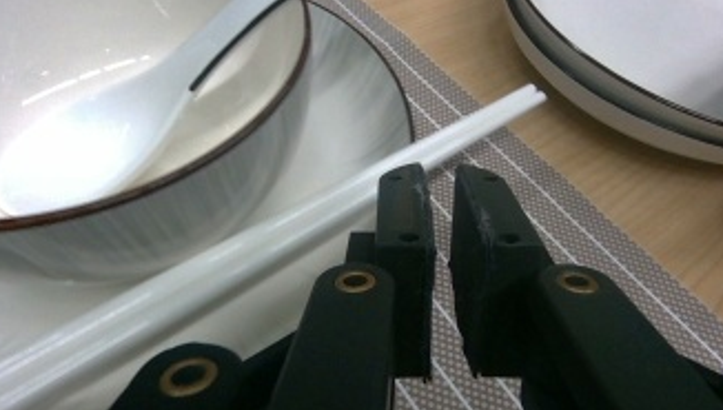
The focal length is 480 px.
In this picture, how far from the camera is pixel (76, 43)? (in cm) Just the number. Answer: 16.0
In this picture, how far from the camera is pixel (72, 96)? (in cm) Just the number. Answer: 15.9
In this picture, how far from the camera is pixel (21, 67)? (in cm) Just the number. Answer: 15.2
